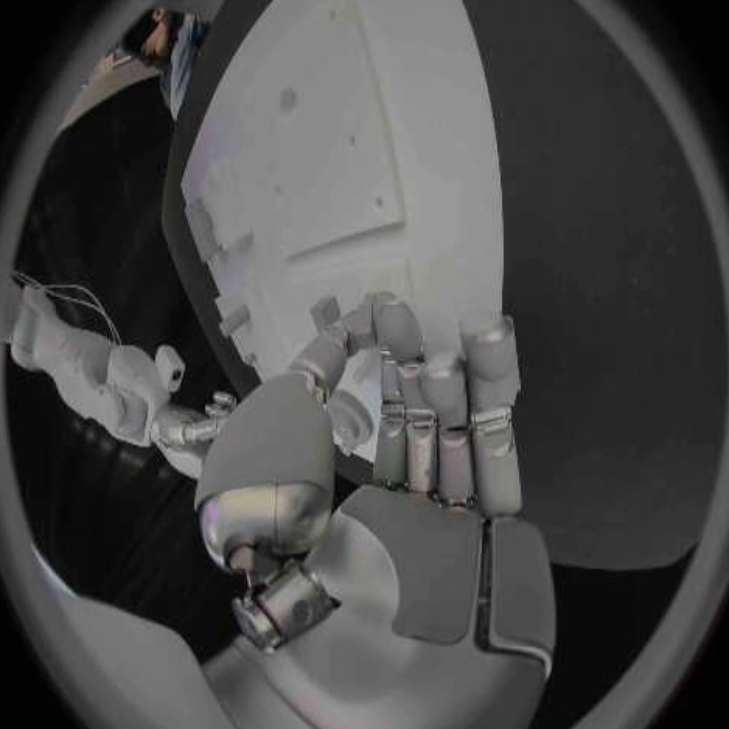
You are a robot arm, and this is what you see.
1. Tell me the distance from the viewpoint to pixel (209, 226). In m, please. Round it. Return JSON.
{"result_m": 0.18}
2. For pixel (233, 322) and pixel (334, 238), whose distance to the camera is larger? Return JSON.
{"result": "pixel (233, 322)"}
3. Length of the straight line joining pixel (431, 201) and pixel (533, 395)? In m, please. Round it. Return JSON.
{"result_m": 0.12}
